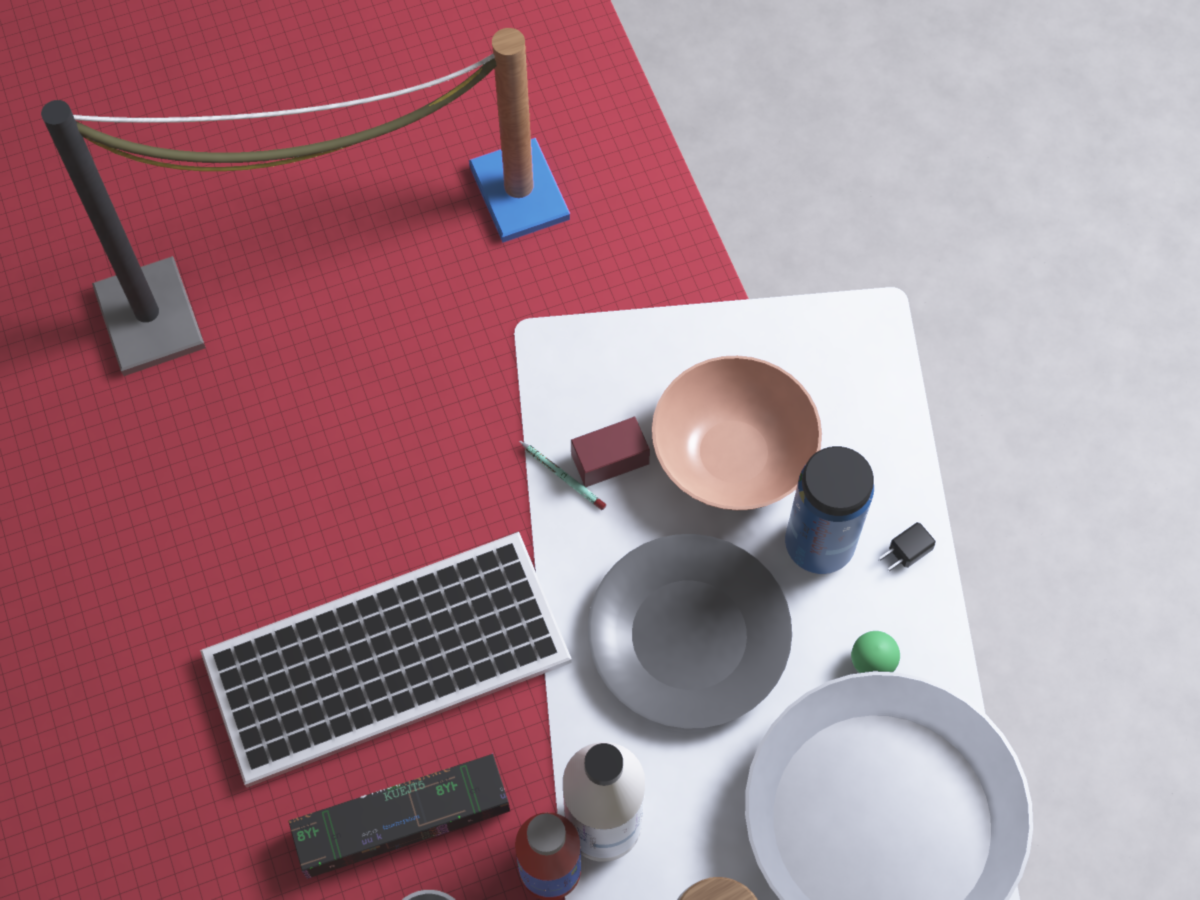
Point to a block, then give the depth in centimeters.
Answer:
[610, 451], 173.3 centimeters

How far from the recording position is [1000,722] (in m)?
2.532

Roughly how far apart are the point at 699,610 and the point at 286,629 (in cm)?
36.7

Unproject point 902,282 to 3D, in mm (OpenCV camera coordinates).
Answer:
(446, -247, 2806)

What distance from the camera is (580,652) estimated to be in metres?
1.691

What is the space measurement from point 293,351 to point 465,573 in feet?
0.953

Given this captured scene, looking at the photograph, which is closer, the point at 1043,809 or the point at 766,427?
the point at 766,427

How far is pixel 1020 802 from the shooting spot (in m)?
1.598

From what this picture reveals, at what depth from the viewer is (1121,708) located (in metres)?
2.540

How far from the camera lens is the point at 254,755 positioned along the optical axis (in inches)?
64.39

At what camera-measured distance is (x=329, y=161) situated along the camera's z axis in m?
1.904

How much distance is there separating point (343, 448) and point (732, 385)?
368 mm

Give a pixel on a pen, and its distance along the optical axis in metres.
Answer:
(564, 476), 1.753 metres

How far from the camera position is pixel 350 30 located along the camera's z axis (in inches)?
77.55

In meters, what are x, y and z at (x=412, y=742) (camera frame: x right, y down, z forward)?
(-0.164, 0.255, 1.660)

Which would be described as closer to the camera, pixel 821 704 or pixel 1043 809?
pixel 821 704

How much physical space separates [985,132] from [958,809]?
1537 millimetres

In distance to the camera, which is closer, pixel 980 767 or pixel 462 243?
pixel 980 767

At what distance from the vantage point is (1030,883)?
244.5 centimetres
